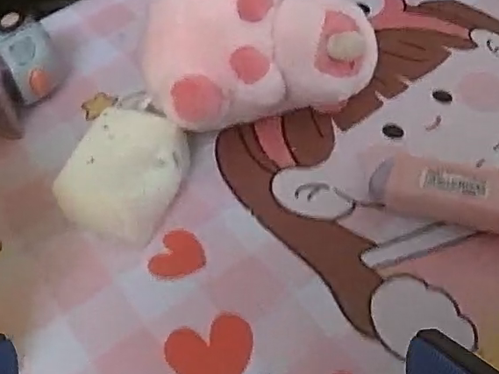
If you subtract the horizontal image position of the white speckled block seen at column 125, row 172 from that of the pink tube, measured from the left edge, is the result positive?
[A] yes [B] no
[A] yes
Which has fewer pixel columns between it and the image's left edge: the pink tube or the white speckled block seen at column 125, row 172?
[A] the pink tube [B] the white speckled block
[B] the white speckled block
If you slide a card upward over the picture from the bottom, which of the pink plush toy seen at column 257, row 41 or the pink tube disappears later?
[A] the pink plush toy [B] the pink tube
[A] the pink plush toy
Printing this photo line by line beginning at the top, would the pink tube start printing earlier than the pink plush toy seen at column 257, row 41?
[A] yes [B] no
[B] no
